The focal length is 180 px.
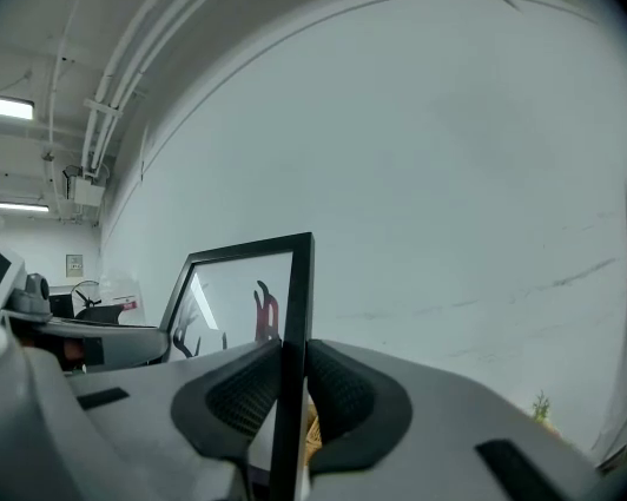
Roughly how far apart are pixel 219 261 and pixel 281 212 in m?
0.32

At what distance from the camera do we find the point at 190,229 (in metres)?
0.62

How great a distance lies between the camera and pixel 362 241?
14.53 inches

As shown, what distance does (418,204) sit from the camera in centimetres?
32.4

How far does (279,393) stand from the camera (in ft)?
0.31

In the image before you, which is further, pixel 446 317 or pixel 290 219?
pixel 290 219

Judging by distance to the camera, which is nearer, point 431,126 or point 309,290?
point 309,290

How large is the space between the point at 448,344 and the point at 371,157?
421 mm

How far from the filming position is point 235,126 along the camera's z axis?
1.767ft

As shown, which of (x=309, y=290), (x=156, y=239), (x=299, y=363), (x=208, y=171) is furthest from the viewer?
(x=156, y=239)

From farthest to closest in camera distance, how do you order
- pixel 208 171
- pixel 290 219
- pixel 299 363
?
1. pixel 208 171
2. pixel 290 219
3. pixel 299 363

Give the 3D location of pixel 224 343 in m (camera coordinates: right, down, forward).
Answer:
(-0.068, 0.073, 0.119)

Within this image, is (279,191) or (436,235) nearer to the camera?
(436,235)

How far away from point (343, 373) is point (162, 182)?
4.004ft

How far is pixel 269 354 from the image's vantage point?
0.284ft

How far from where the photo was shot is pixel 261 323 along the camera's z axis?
121mm

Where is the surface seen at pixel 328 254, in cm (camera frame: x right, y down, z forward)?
(3.3, 0.8, 39.8)

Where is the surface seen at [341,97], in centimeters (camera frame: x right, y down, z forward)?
(8.0, -40.3, 38.4)

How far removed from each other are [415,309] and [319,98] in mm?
574

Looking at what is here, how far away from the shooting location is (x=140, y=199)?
96.1cm

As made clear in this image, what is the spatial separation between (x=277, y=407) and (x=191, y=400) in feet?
0.23

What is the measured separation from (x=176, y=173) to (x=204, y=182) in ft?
1.03

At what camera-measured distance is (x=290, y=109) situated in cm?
44.4
